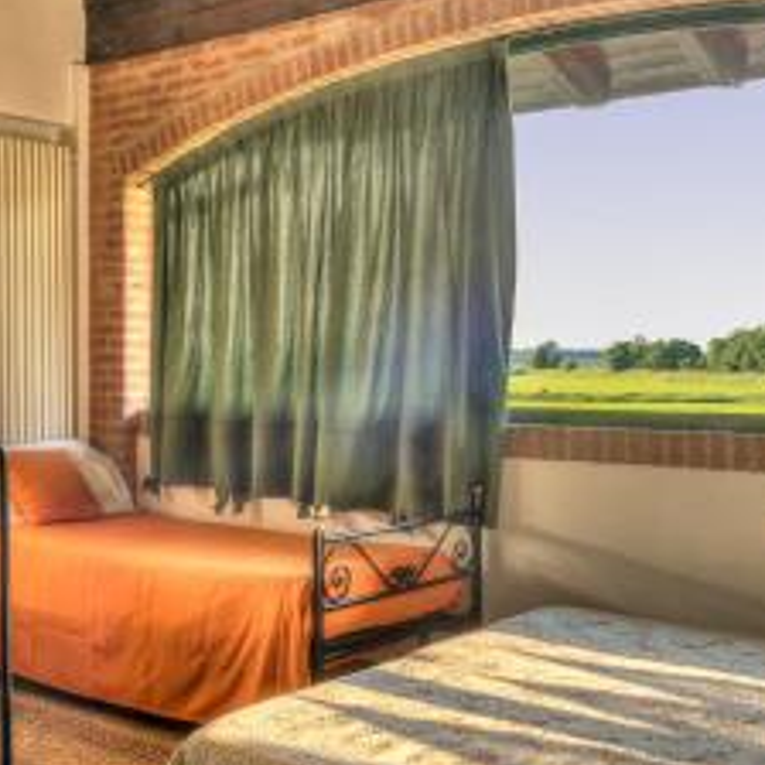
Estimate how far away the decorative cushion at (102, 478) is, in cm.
535.2
